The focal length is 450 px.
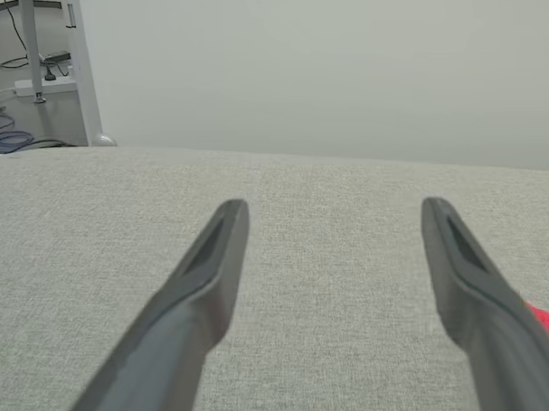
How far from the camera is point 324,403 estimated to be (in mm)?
232

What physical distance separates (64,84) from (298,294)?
1.633 metres

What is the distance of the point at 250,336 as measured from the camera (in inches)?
10.48

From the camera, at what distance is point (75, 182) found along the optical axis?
42.0 centimetres

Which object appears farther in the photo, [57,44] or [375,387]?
[57,44]

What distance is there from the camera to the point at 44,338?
26.9cm

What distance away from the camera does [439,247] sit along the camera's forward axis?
0.091 metres

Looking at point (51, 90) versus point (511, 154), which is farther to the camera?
point (51, 90)

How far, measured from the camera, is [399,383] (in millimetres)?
240

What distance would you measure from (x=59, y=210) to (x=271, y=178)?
0.600 ft

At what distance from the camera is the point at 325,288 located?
0.297 metres

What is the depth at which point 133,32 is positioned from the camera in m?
0.674

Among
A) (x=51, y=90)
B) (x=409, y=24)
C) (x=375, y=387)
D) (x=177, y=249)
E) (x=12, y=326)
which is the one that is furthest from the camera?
(x=51, y=90)

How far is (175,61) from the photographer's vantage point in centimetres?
68.9

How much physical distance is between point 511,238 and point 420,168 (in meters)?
0.141

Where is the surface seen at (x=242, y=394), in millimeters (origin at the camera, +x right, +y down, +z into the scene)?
(-16, 99, 238)

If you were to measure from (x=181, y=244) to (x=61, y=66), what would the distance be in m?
1.687

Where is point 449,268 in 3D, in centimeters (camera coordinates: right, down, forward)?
(3.4, 1.2, 8.3)

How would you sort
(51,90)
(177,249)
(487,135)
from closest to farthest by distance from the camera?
(177,249)
(487,135)
(51,90)

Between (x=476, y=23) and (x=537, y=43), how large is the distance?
3.77 inches

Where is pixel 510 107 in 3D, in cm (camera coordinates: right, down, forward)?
(36.5, -15.3, 64.4)

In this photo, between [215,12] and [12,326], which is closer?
[12,326]
